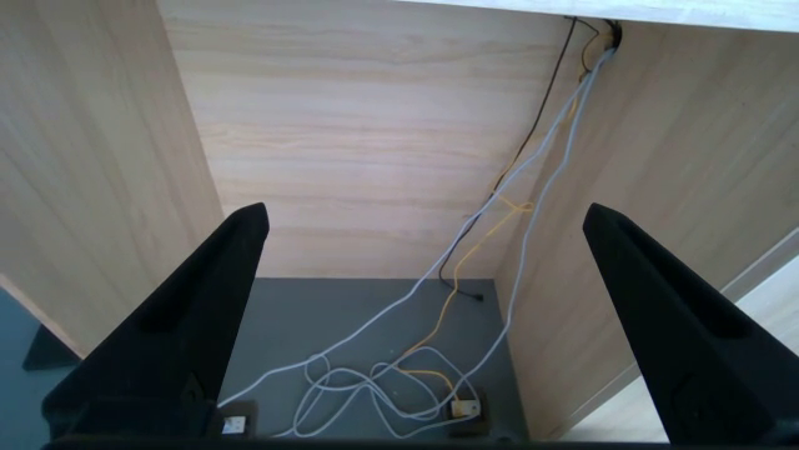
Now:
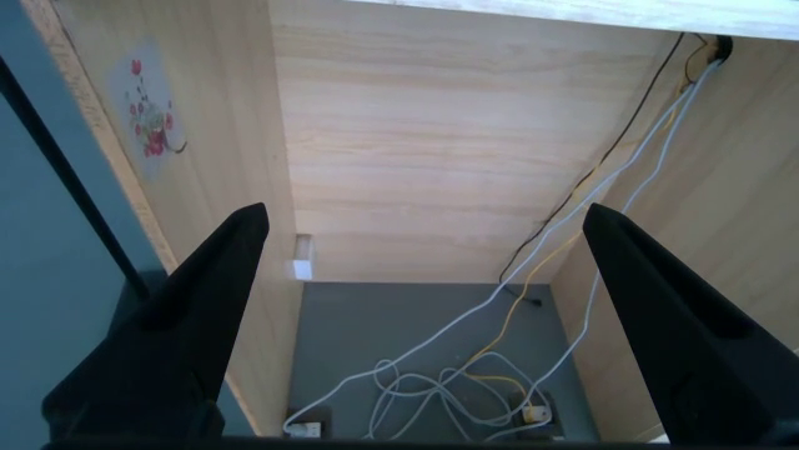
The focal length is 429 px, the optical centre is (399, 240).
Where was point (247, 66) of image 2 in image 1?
[113, 55]
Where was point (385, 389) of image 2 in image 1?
[314, 383]
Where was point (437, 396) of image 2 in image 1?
[366, 391]
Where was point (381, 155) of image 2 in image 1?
[297, 148]
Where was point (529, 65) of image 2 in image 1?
[428, 56]
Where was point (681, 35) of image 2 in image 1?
[573, 24]
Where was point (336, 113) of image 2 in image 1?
[243, 105]
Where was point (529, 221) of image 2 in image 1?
[461, 215]
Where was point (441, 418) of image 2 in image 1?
[367, 412]
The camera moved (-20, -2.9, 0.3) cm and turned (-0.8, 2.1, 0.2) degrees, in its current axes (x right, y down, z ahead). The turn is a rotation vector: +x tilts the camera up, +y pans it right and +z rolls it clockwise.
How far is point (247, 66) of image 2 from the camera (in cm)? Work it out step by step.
In image 1: (113, 55)
Lens distortion: small
Without the rotation = (113, 55) rotated by (0.8, -2.1, -0.2) degrees = (87, 44)
Shift in x = 87 - 247 = -160 px
Pixels from centre = 87 - 399 = -312 px
Depth = (focal length × move right - pixels from centre × move ahead) / shift = (429 × (-20) - (-312) × 0.3) / (-160) = (-8580 - (-93.6)) / (-160) = -8486.4 / (-160) = 53.0 cm
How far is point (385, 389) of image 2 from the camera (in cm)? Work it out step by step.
In image 1: (314, 383)
Lens distortion: small
Without the rotation = (314, 383) rotated by (0.8, -2.1, -0.2) degrees = (298, 378)
Shift in x = 298 - 385 = -87 px
Pixels from centre = 298 - 399 = -101 px
Depth = (focal length × move right - pixels from centre × move ahead) / shift = (429 × (-20) - (-101) × 0.3) / (-87) = (-8580 - (-30.3)) / (-87) = -8549.7 / (-87) = 98.3 cm
